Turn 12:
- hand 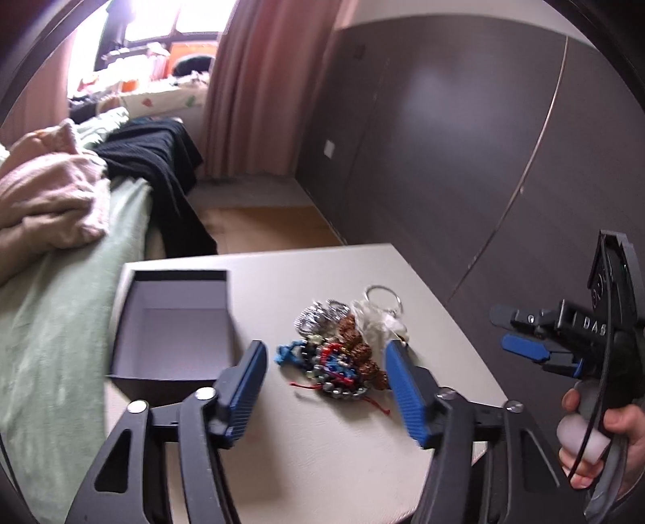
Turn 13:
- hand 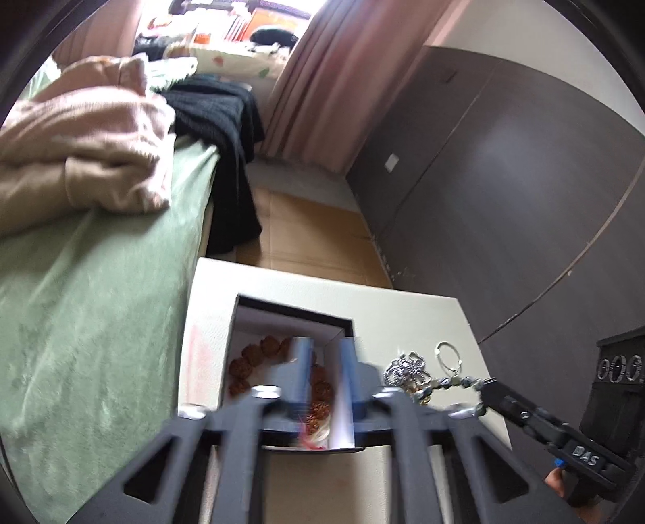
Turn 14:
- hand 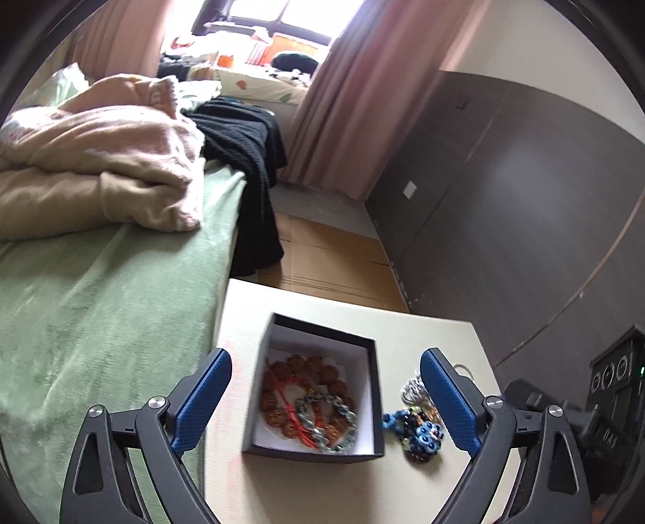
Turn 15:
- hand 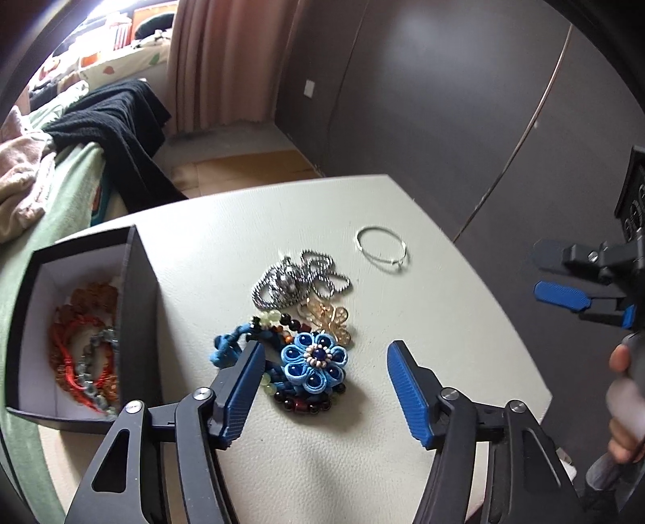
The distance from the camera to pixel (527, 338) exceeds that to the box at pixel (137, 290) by 0.339 metres.
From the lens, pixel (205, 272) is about 0.174 metres away.
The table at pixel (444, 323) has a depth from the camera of 0.194 metres.
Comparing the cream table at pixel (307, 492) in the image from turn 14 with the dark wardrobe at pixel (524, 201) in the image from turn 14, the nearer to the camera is the cream table.
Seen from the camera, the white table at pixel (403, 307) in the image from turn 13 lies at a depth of 0.350 metres.
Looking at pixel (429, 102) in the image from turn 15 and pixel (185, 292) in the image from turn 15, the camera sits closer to pixel (185, 292) in the image from turn 15.
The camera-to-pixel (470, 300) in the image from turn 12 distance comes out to 0.636 metres.
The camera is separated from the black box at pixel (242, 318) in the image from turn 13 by 0.195 metres.
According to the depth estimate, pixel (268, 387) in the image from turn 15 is 0.135 metres from the camera.
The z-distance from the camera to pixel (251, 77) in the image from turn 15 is 1.004 metres.
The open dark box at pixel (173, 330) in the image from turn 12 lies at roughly 0.215 metres from the camera.
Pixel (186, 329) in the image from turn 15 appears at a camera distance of 0.146 metres.
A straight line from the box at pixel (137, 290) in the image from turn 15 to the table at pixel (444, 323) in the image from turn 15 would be 0.227 metres long.
